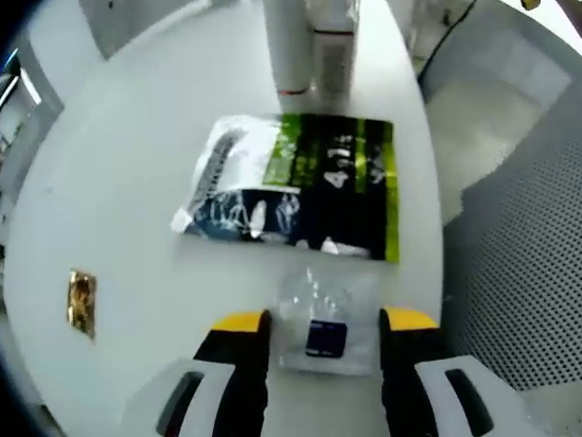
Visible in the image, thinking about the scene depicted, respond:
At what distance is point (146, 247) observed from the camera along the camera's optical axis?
0.510ft

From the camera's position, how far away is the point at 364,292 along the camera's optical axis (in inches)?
4.90

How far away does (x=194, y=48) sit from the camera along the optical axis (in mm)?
309

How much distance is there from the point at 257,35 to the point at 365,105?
0.873 ft

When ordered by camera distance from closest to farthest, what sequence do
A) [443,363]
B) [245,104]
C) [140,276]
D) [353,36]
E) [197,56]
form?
1. [443,363]
2. [353,36]
3. [140,276]
4. [245,104]
5. [197,56]

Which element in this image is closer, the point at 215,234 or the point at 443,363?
the point at 443,363

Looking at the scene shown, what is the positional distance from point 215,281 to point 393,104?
0.712 feet

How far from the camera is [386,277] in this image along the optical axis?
126 mm

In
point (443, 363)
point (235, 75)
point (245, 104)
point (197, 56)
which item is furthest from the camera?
point (197, 56)

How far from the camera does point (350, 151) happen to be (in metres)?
0.161

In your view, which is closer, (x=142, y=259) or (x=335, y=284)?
(x=335, y=284)

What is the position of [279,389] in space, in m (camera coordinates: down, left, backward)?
(0.103, 0.010, -0.107)

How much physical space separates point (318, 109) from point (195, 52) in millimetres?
314

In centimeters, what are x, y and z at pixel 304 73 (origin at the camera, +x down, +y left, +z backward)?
(-10.4, -0.7, -13.7)

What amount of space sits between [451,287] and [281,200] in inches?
5.26

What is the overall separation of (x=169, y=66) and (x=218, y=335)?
1.405 ft

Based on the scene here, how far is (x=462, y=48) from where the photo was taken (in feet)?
0.454

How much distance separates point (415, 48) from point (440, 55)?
6.529 ft

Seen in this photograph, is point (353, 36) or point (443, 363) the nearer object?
point (443, 363)

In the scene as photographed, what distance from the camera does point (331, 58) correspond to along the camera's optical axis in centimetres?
12.6

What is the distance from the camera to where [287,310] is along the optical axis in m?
0.127

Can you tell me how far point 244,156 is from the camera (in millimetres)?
171

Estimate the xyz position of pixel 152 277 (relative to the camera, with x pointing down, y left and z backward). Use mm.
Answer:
(45, 108, -145)
